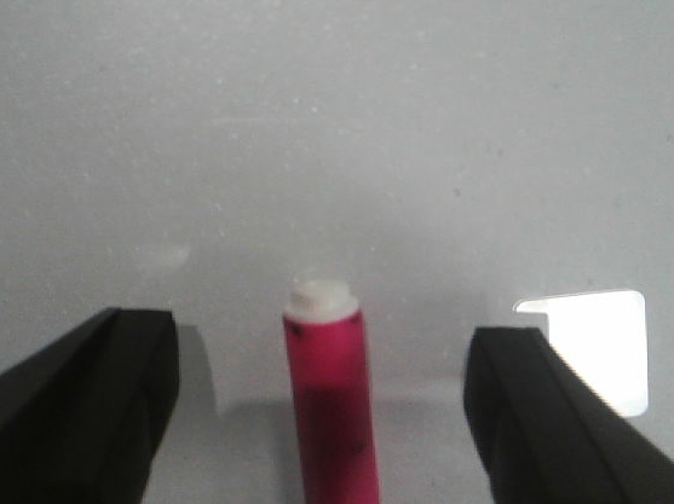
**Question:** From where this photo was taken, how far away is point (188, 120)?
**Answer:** 0.122 m

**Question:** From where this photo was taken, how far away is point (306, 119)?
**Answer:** 0.123 m

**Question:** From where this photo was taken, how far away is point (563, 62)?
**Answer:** 0.124 m

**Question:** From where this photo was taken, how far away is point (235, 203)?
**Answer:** 0.124 m

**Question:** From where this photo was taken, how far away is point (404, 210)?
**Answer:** 0.127 m

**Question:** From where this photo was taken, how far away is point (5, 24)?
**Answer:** 0.117 m

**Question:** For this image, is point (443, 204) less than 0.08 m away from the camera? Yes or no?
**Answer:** no

